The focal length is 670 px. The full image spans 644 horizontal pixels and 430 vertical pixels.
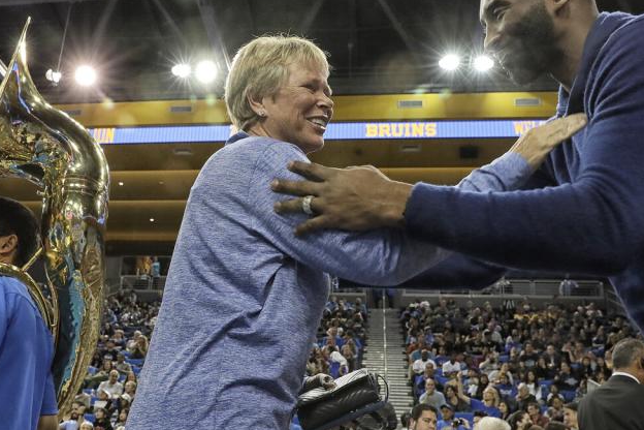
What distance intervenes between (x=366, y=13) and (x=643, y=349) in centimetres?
1011

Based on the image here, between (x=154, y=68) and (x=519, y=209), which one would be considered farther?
(x=154, y=68)

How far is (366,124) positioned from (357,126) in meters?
0.20

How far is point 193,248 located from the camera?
1.12m

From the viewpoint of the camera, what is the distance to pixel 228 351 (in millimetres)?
1030

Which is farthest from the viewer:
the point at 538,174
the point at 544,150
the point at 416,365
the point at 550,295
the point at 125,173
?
the point at 550,295

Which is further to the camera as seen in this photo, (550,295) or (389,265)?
(550,295)

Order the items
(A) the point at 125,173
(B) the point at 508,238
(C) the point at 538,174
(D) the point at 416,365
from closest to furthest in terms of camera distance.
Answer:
(B) the point at 508,238 < (C) the point at 538,174 < (D) the point at 416,365 < (A) the point at 125,173

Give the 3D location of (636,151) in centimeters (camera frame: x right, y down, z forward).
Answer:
(42, -8, 89)

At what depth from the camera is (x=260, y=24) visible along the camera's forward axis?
1280 cm

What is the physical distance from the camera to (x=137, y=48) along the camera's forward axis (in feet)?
45.1

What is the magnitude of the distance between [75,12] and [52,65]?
183 centimetres

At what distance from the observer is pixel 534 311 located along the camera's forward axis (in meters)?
18.8

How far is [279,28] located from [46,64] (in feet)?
16.7

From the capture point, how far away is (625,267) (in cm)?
90

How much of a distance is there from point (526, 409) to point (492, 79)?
756 centimetres

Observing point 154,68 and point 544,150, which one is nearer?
point 544,150

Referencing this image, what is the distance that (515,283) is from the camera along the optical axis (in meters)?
21.5

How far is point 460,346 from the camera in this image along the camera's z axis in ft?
49.9

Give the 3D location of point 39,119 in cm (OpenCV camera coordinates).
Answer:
(-70, -24, 162)

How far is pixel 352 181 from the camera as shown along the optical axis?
102cm

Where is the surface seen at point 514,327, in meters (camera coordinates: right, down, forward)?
(4.83, 2.81, 16.89)

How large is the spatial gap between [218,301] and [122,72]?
1441cm
